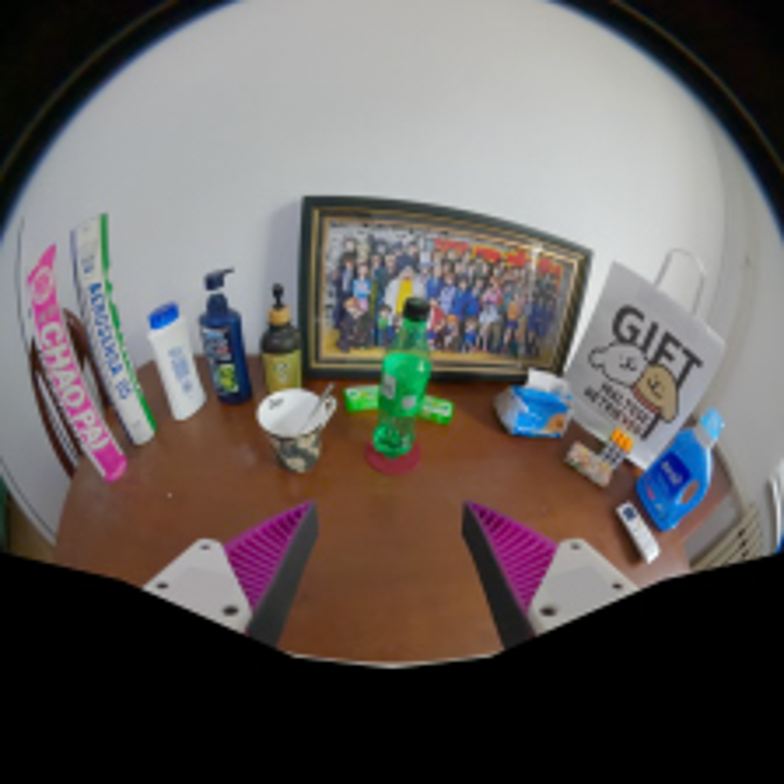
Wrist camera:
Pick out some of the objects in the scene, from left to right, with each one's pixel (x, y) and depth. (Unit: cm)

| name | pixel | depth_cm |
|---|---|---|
| white bottle | [169, 341] | 38.8 |
| dark blue pump bottle | [218, 323] | 41.7 |
| green bottle | [281, 344] | 47.4 |
| red round coaster | [393, 467] | 46.2 |
| green bottle | [407, 362] | 35.8 |
| framed group photo | [505, 299] | 58.5 |
| blue tissue pack | [523, 411] | 52.2 |

